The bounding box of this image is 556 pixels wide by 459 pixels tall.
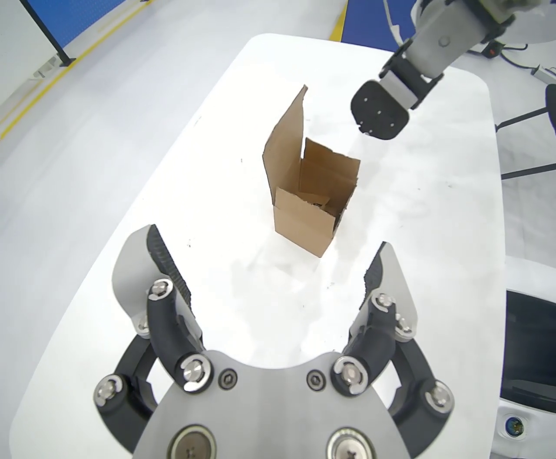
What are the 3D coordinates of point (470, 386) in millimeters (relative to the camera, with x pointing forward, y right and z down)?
(233, 250, 190)

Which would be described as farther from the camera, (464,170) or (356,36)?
(356,36)

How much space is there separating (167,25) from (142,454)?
304.3 cm

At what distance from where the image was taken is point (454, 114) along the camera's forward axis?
39.4 cm

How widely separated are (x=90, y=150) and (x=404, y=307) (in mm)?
1907

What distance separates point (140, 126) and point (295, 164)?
1.627 m

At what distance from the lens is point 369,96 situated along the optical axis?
192 millimetres

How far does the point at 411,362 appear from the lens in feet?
0.250

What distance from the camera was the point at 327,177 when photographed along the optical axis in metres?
0.285

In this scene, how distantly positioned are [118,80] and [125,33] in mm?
865

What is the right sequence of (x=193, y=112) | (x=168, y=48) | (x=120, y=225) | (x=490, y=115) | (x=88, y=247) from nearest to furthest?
(x=120, y=225), (x=490, y=115), (x=88, y=247), (x=193, y=112), (x=168, y=48)

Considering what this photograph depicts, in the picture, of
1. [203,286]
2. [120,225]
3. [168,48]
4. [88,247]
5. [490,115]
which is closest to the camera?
[203,286]

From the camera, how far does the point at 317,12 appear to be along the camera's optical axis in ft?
6.174

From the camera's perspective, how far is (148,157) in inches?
51.60

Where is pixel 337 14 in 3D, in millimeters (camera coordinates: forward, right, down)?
(1870, 657, -2153)

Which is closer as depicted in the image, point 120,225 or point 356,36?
point 120,225

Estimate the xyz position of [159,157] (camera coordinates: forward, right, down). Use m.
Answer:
(1.305, -0.708, -0.494)

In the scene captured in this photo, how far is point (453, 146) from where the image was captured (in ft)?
1.196

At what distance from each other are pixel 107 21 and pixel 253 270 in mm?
3416

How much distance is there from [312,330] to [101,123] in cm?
198.4

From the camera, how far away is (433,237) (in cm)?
30.5

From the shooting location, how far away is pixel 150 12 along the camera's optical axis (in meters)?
2.081

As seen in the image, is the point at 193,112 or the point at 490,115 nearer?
the point at 490,115
